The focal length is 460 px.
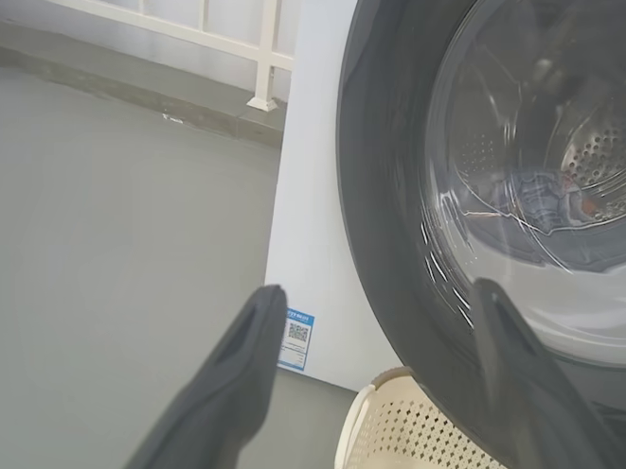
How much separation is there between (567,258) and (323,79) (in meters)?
0.341

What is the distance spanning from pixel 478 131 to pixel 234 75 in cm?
113.7

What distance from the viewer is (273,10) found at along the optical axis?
49.53 inches

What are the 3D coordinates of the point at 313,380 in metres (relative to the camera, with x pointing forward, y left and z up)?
(0.706, -0.004, -0.224)

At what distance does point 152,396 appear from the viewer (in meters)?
0.654

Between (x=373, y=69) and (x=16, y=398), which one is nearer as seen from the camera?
(x=373, y=69)

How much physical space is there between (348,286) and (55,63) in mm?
1313

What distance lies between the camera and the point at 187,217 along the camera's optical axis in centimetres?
105.5

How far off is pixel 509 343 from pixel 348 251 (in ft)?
1.580

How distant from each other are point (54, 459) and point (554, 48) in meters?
0.701

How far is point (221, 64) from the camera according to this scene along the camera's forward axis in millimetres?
1462

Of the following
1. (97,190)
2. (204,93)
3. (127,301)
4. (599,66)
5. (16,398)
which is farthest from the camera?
(204,93)

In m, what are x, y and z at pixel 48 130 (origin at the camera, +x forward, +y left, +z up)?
(1.304, 0.670, 0.266)

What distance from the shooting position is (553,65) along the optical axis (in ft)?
1.382

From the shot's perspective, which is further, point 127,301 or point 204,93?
point 204,93

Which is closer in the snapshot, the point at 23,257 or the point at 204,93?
the point at 23,257

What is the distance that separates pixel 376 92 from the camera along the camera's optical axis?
1.432 feet

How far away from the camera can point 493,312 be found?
0.279 ft

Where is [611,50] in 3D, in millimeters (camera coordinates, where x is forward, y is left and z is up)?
(397, -282, 177)

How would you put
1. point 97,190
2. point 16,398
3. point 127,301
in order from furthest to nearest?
1. point 97,190
2. point 127,301
3. point 16,398

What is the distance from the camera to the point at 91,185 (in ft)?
3.627

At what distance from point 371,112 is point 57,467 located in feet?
1.727

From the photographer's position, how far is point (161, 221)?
3.352 feet
